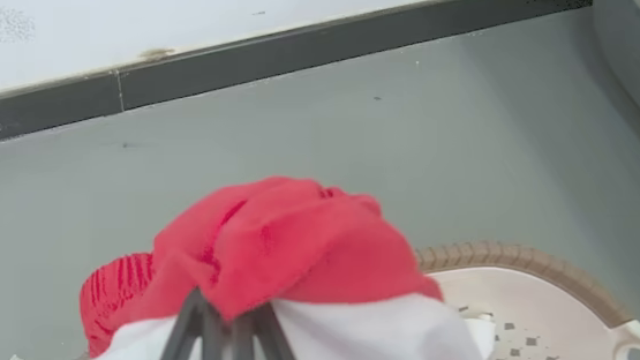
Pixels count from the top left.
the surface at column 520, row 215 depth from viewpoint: 489 mm.
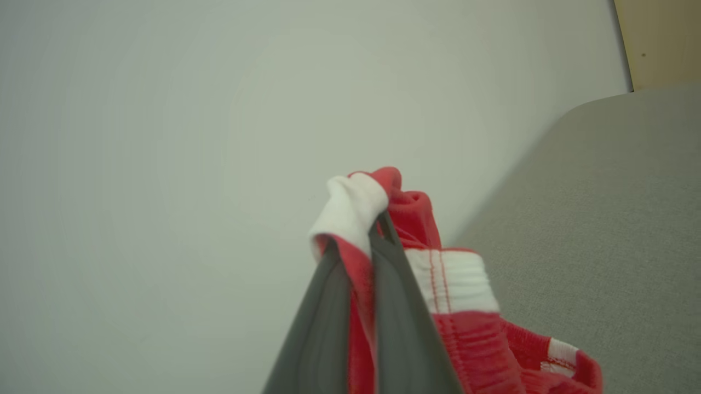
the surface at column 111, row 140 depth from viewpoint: 314 mm.
